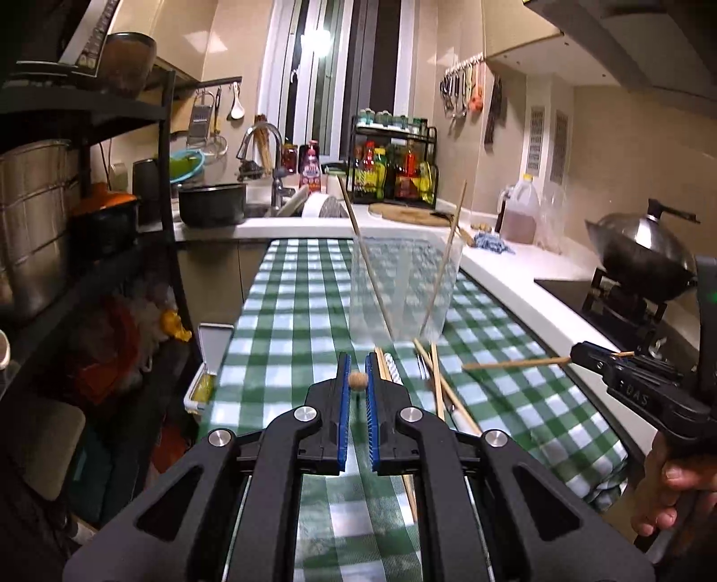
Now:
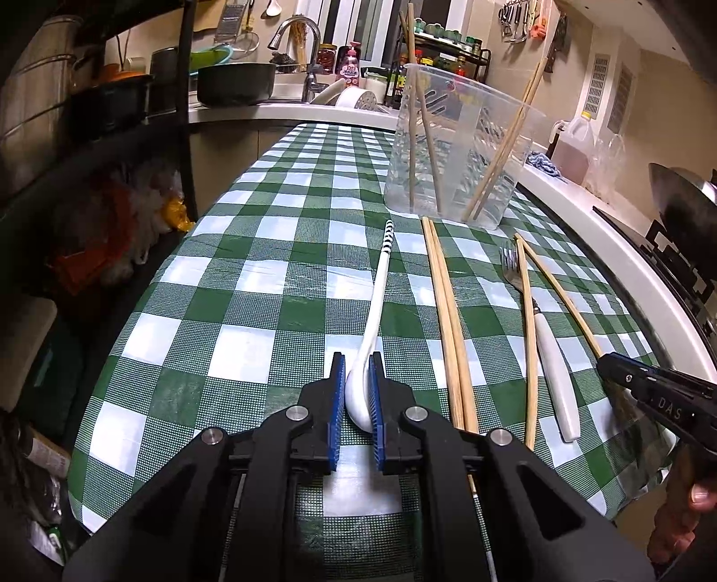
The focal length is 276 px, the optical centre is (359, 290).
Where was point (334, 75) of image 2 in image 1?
[298, 176]
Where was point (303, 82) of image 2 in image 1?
[270, 185]
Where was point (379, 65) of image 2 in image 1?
[337, 159]
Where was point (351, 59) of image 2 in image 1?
[311, 159]
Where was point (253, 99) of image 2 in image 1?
[231, 220]
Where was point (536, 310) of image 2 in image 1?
[459, 408]
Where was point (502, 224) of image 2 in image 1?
[445, 330]
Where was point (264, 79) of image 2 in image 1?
[237, 197]
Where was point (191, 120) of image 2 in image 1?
[177, 238]
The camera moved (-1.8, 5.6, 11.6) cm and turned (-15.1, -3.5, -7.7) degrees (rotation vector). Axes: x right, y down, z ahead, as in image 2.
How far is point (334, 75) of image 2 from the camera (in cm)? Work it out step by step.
Same point in image 1: (298, 176)
Lens distortion: too large to triangulate
Depth by eye ~ 93.1 cm
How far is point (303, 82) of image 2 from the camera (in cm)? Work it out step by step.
Same point in image 1: (270, 185)
Lens distortion: too large to triangulate
Depth by eye ~ 86.5 cm
